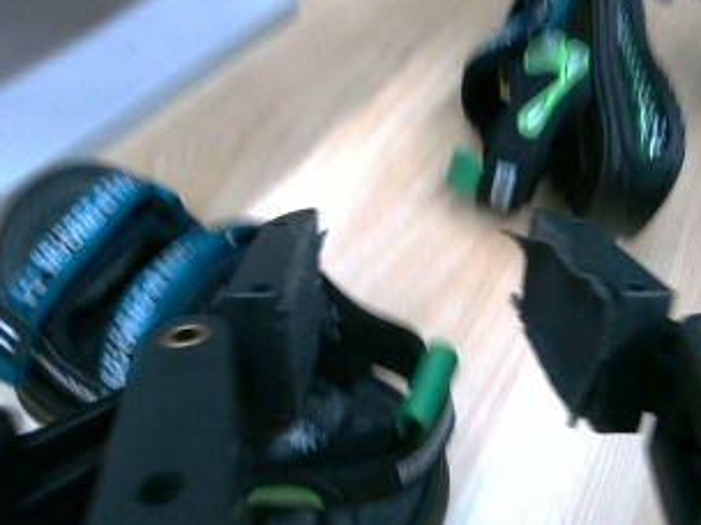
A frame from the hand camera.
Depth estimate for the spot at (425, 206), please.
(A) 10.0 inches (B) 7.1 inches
(A) 10.0 inches
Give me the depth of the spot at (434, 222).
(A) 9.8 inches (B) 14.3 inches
(A) 9.8 inches
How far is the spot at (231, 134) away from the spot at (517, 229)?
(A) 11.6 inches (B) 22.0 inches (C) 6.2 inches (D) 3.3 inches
(C) 6.2 inches
